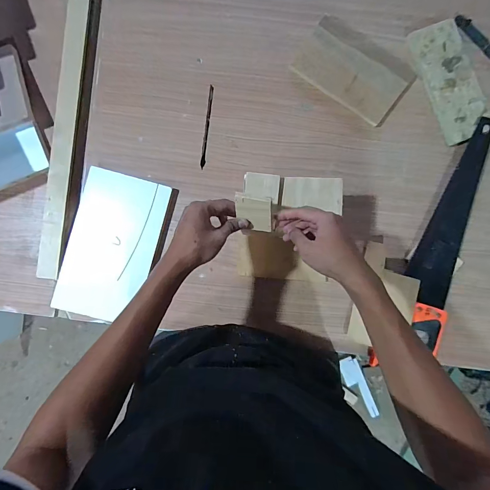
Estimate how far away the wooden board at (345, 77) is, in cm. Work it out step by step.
Endpoints: (306, 37), (399, 100)
Actual size ≈ 22.7 cm
Apparent size = √((399 - 306)² + (100 - 37)²) = 112 px
Focal length ≈ 310 px
Depth = focal length × actual size / apparent size = 310 × 22.7 / 112 = 62.8 cm
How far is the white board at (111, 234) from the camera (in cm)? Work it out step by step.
Endpoints: (135, 176), (94, 319)
Actual size ≈ 30.4 cm
Apparent size = √((135 - 94)² + (319 - 176)²) = 149 px
Depth = focal length × actual size / apparent size = 310 × 30.4 / 149 = 63.2 cm
